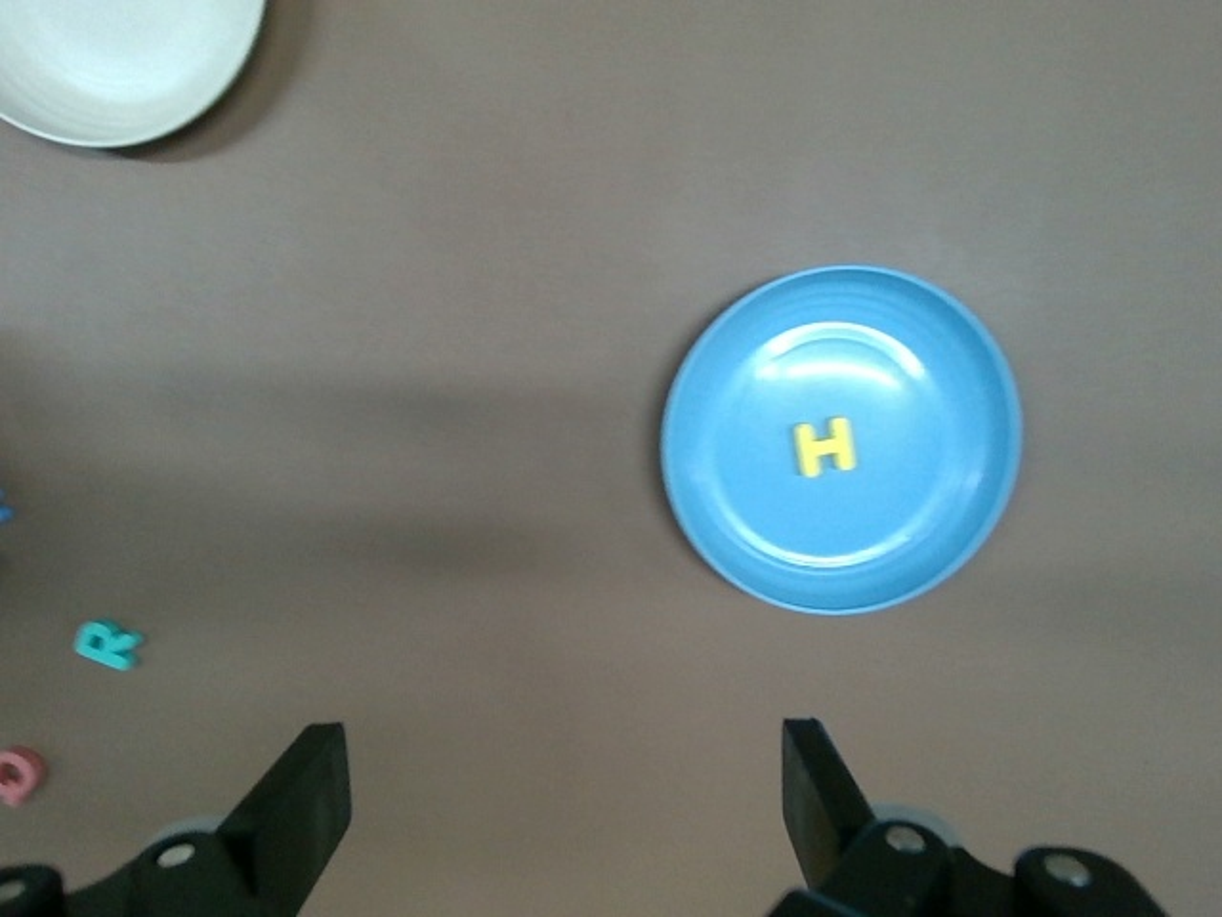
Taking the blue plate at (842, 425) as reference, does the cream plate at (96, 71) lie to the right or left of it in the picture?
Left
Image-space vertical direction needed to move the cream plate at (96, 71) onto the blue plate at (842, 425): up or down?
Down
With an aperture of 8.2 cm, is the gripper wide enough for the blue plate at (842, 425)? True or false?
False
